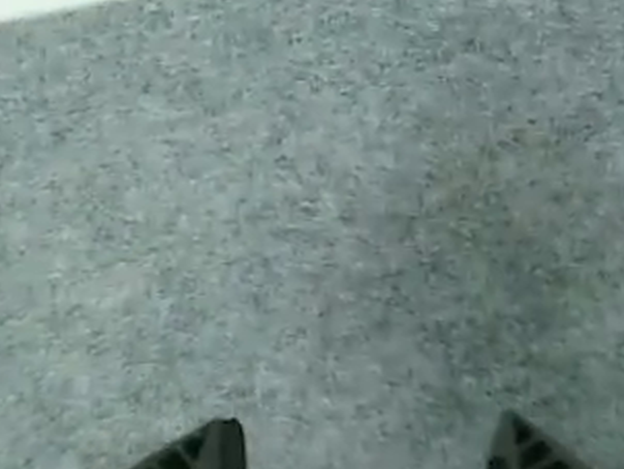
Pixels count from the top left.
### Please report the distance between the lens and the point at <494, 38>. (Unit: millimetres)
roughly 336 millimetres

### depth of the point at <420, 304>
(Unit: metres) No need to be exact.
roughly 0.30 metres

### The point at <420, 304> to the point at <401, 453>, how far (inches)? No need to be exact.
roughly 2 inches

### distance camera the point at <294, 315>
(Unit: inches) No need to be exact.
roughly 12 inches

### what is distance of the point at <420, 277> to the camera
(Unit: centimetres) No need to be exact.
roughly 30 centimetres

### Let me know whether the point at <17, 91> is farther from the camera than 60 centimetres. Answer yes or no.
no

